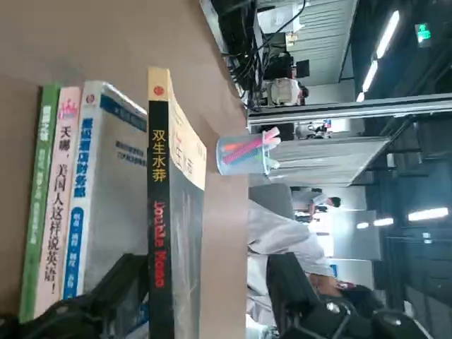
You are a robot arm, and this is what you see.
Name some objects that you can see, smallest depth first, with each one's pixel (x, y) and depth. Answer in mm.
- pink book: [51, 267]; 158 mm
- green book: [46, 126]; 174 mm
- clear plastic cup: [244, 155]; 541 mm
- green exit sign: [423, 32]; 3687 mm

